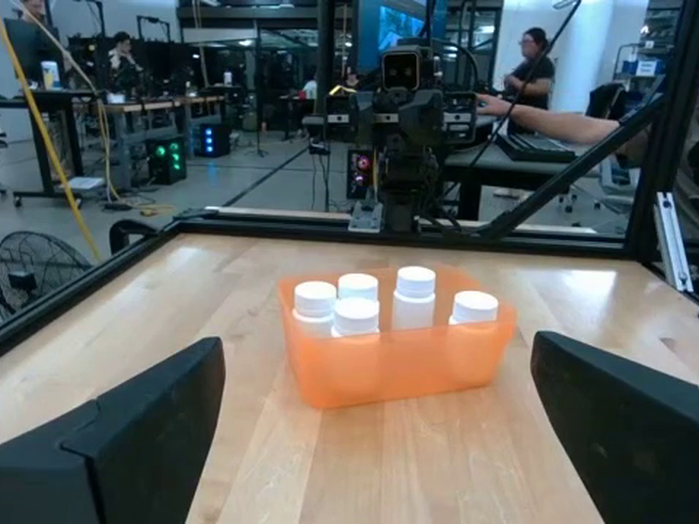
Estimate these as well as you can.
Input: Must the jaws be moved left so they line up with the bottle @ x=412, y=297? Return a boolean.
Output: False
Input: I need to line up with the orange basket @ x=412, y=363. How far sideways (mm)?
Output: About 52 mm right.
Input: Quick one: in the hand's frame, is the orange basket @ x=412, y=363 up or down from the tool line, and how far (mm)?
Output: Move 141 mm down.
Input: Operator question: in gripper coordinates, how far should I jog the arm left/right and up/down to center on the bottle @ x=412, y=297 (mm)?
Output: You'd move 64 mm right and 120 mm down.
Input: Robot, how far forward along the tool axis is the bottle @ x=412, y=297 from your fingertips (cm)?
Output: About 30.4 cm along the axis.
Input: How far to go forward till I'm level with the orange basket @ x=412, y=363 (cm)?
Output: 22.3 cm ahead.
